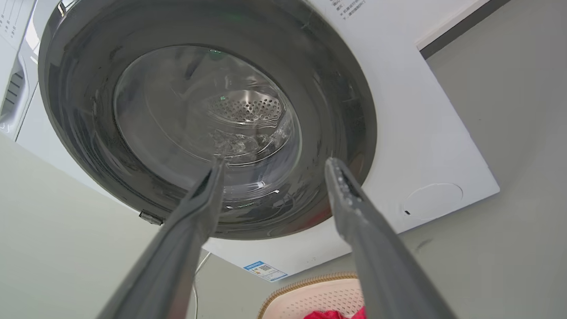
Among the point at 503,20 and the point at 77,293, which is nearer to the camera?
the point at 503,20

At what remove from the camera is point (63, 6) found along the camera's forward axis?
26.5 cm

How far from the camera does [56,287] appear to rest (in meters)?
1.17

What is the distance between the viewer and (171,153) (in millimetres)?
481

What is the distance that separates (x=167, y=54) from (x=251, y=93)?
0.457ft

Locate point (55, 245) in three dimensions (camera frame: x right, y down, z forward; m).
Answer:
(-1.051, 0.399, 1.091)

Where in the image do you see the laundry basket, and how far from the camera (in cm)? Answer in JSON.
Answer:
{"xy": [304, 290], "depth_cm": 54.9}

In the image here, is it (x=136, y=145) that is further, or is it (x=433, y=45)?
(x=433, y=45)

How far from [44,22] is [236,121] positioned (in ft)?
1.02

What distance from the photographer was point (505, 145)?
55.9 cm

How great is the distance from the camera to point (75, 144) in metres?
0.40

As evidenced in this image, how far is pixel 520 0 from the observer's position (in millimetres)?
747

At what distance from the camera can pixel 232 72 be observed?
38.7cm

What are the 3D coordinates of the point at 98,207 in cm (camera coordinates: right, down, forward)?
(-84.5, 21.9, 110.6)

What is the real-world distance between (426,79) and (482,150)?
36.8 centimetres

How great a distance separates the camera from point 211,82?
0.41 meters

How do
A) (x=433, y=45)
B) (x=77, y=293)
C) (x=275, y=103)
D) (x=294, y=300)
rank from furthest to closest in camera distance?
1. (x=77, y=293)
2. (x=433, y=45)
3. (x=294, y=300)
4. (x=275, y=103)

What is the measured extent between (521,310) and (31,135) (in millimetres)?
885
